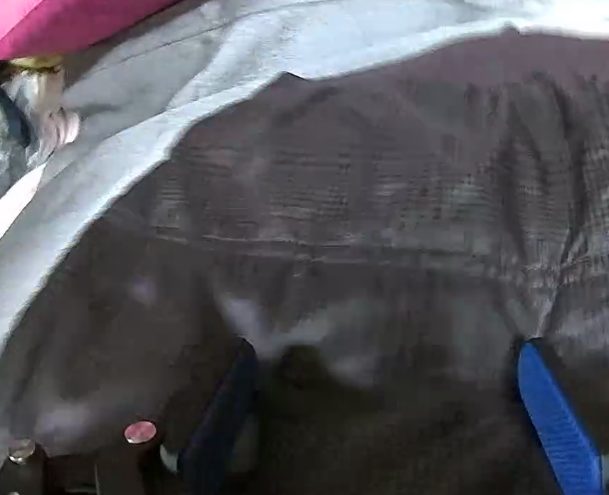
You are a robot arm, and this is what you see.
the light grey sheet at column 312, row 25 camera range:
31 centimetres
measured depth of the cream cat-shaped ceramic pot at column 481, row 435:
not visible
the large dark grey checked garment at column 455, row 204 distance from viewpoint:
13 centimetres
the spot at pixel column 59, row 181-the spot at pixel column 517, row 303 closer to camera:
the spot at pixel column 517, row 303
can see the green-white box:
no
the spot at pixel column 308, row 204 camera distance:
15 centimetres
